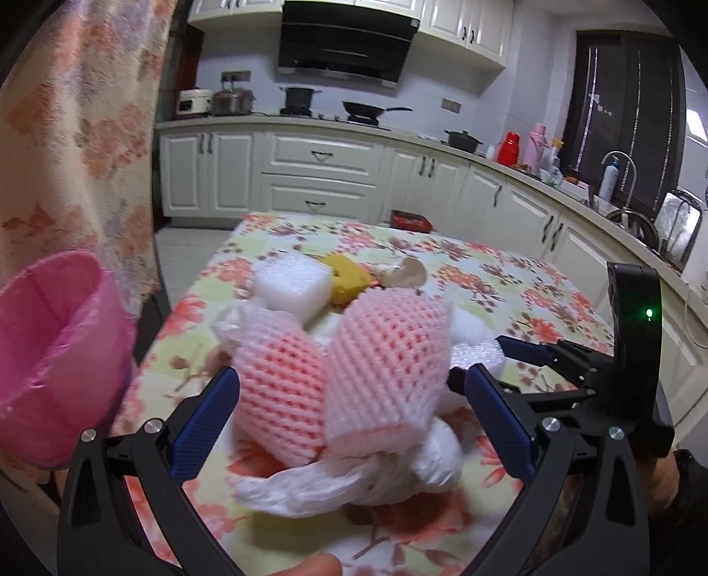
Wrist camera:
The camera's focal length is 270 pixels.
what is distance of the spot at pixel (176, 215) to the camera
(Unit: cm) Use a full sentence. From the viewpoint of this photo, the spot at pixel (176, 215) is 159.5 cm away.
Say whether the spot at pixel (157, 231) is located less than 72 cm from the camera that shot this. no
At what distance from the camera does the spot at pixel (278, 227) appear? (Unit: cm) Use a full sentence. From where the picture was taken, the spot at pixel (278, 227) is about 47.9 cm away.
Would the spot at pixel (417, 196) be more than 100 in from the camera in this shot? no
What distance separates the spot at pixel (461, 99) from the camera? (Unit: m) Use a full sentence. The depth of the spot at pixel (461, 99) is 1.711 m.
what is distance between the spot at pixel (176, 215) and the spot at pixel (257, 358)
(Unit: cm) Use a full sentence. The Euclidean distance from the spot at pixel (176, 215) to the spot at pixel (257, 358) measures 195.2 cm.
